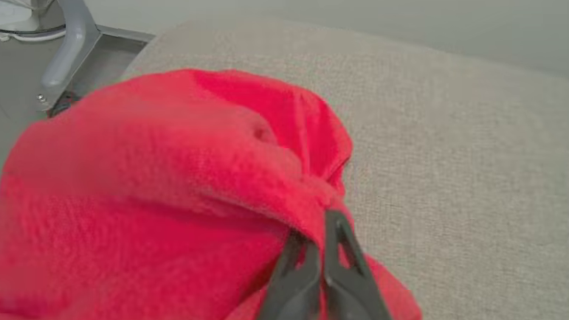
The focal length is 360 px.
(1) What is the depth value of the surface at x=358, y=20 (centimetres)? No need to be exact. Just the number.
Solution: 58
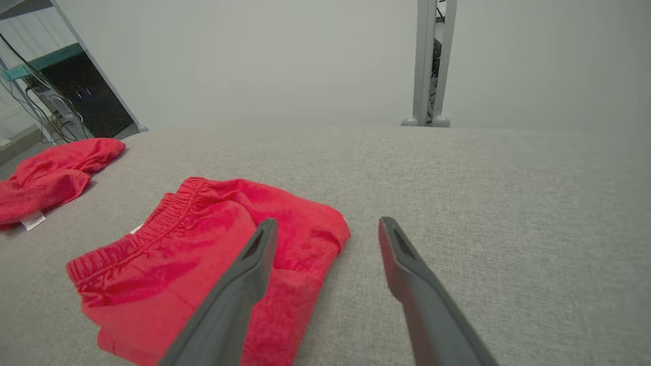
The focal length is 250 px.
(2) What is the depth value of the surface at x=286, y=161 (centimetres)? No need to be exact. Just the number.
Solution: 32
